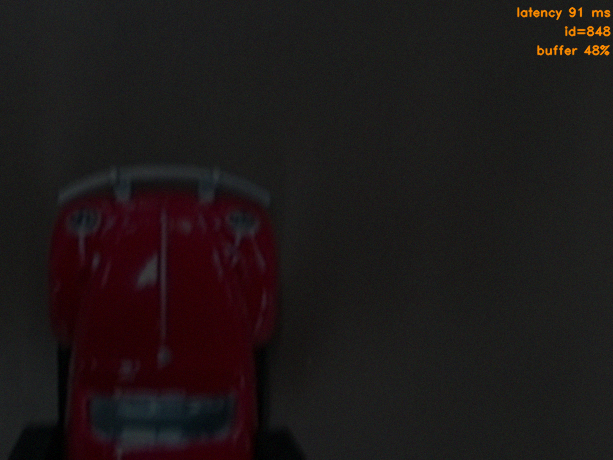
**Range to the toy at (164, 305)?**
About 135 mm.

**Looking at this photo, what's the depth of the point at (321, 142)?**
About 167 mm.

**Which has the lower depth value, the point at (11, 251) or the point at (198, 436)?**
The point at (198, 436).

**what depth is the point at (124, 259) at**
About 135 mm.

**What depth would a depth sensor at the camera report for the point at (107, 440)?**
About 132 mm.

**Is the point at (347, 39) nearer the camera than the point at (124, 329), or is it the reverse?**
The point at (124, 329).

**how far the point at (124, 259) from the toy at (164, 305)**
About 11 mm.

